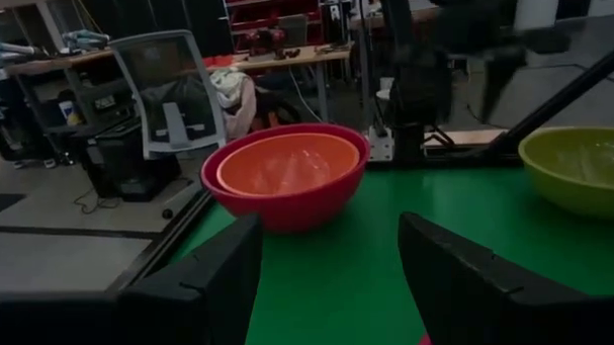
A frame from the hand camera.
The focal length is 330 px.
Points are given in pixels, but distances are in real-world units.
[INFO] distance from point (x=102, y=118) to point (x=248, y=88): 1.97 meters
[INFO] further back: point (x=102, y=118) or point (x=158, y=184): point (x=102, y=118)
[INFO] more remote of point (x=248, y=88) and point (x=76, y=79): point (x=76, y=79)
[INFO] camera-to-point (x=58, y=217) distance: 2.42 meters
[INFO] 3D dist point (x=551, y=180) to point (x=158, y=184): 2.59 meters
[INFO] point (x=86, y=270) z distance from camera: 1.83 meters
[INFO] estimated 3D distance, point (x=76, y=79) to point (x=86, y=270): 2.09 meters
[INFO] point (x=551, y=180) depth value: 0.42 meters
